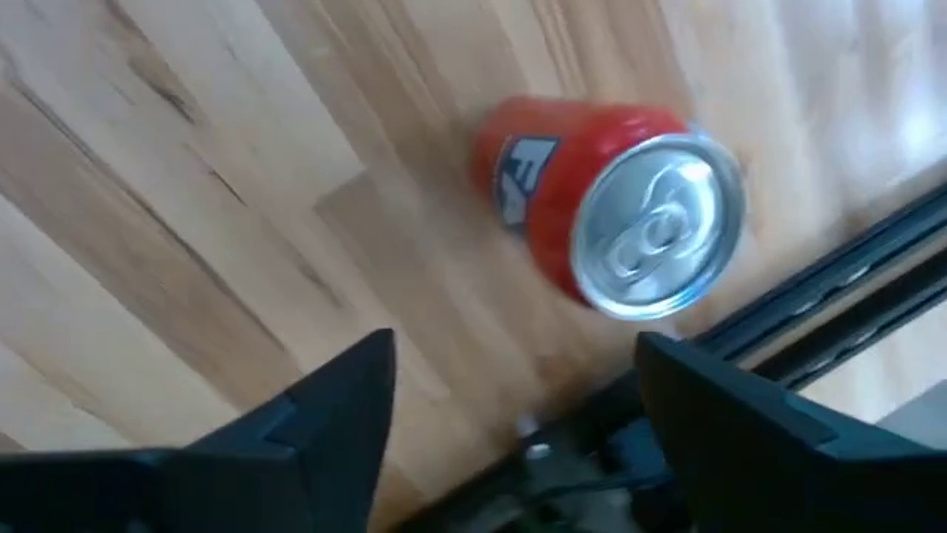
Input: how far do the fingers have to go forward to get to the can
Answer in a sentence.
Output: The remaining forward travel before the fingers are even with the can is 1.3in.
Input: am I lined up on the can to within 0.7in
Output: nope
